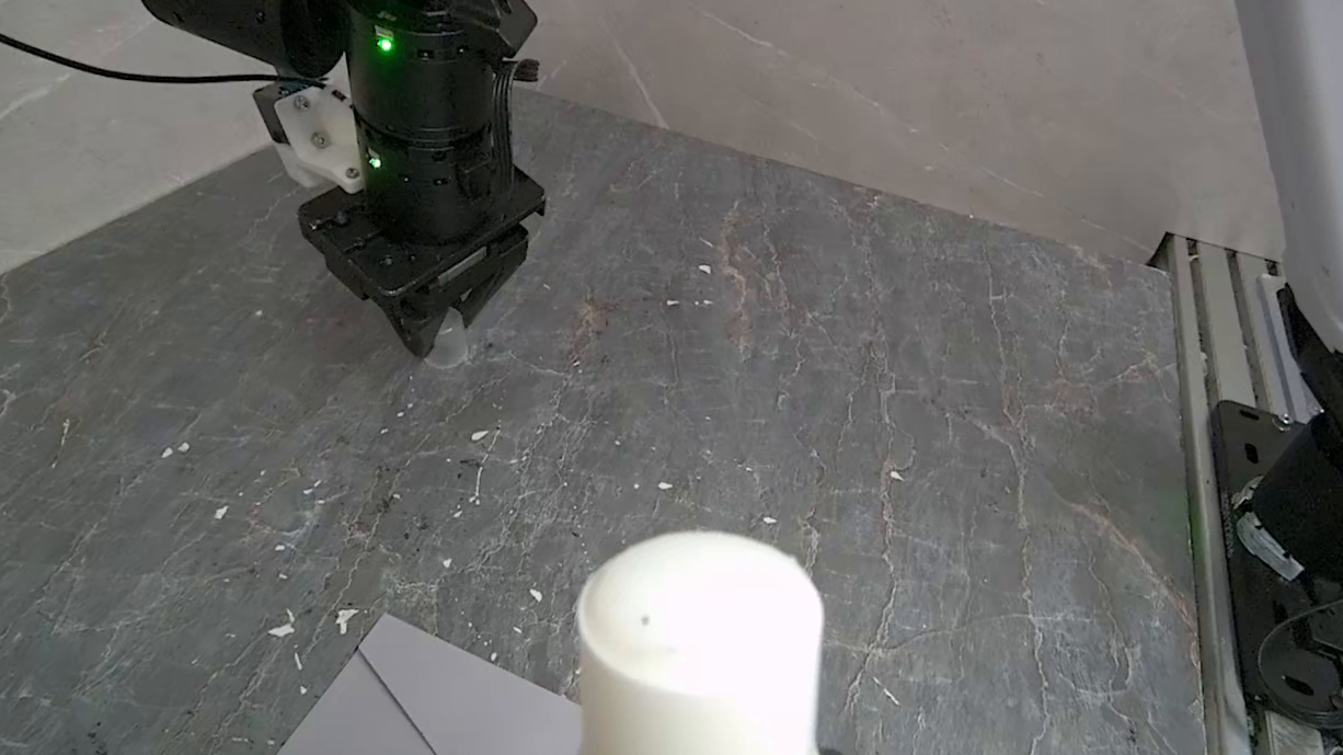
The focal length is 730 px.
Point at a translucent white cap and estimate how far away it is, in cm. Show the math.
Location: (698, 613)
Endpoints: (581, 696), (817, 698)
Size in the image = √((817 - 581)² + (698 - 696)²) = 236 px
True size ≈ 2.1 cm
Depth = focal length · true size / size in the image = 730 · 2.1 / 236 = 6.5 cm
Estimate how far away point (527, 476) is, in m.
0.38
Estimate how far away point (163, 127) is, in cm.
55.8
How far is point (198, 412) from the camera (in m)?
0.39
